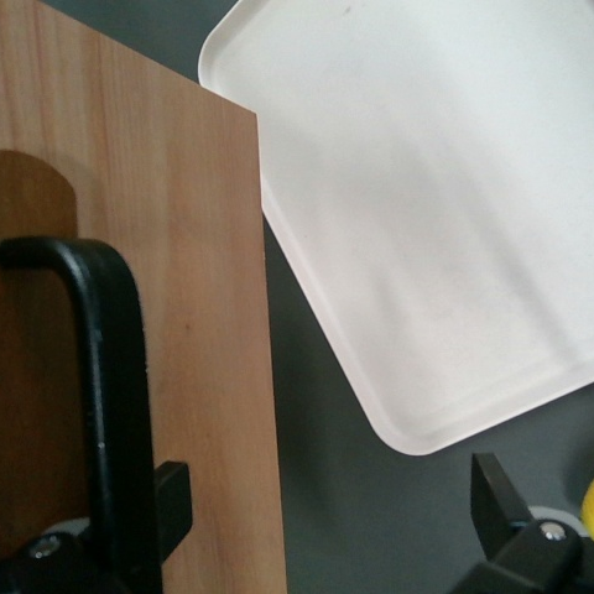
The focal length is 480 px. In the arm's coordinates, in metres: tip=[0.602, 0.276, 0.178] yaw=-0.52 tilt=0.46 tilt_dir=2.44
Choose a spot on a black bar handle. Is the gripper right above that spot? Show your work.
Black bar handle: pixel (116, 395)
Going straight down, the gripper lands at: (468, 359)
Offset right in the image ≈ -0.012 m
Offset up in the image ≈ 0.037 m, ignoring height (the point only appears below the landing spot because of the viewpoint)
Image right, in the arm's axes = (cos(yaw), sin(yaw)) = (cos(-0.52), sin(-0.52)) = (0.868, -0.497)
Image up, in the arm's axes = (-sin(yaw), cos(yaw)) = (0.497, 0.868)
Move = offset right × image right + offset up × image up = -0.012 × (0.868, -0.497) + 0.037 × (0.497, 0.868) = (0.008, 0.038) m
Target = tip + move = (0.602, 0.276) + (0.008, 0.038) = (0.610, 0.314) m
Length of the move = √(0.008² + 0.038²) = 0.039 m
Lined up (within 0.02 m)? 0.039 ≥ 0.02, so no
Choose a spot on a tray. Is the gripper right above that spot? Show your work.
Tray: pixel (485, 210)
Going straight down, the gripper lands at: (468, 359)
Offset right in the image ≈ 0.013 m
Offset up in the image ≈ 0.101 m
Image right, in the arm's axes = (cos(yaw), sin(yaw)) = (cos(-0.52), sin(-0.52)) = (0.868, -0.497)
Image up, in the arm's axes = (-sin(yaw), cos(yaw)) = (0.497, 0.868)
Move = offset right × image right + offset up × image up = 0.013 × (0.868, -0.497) + 0.101 × (0.497, 0.868) = (0.061, 0.081) m
Target = tip + move = (0.602, 0.276) + (0.061, 0.081) = (0.663, 0.357) m
Length of the move = √(0.061² + 0.081²) = 0.101 m
Lined up (within 0.02 m)? 0.101 ≥ 0.02, so no
